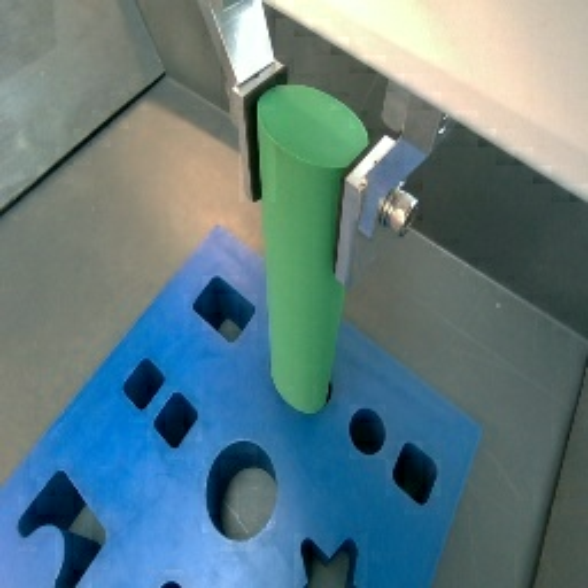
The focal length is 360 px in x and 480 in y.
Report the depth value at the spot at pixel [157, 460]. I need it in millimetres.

226mm

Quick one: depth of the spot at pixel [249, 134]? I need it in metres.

0.128m

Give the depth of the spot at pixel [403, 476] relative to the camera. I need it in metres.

0.249m

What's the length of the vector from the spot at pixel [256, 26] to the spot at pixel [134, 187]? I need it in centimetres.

32.6cm

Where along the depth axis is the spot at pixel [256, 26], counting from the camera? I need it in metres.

0.121m

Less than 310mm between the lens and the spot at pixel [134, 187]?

No

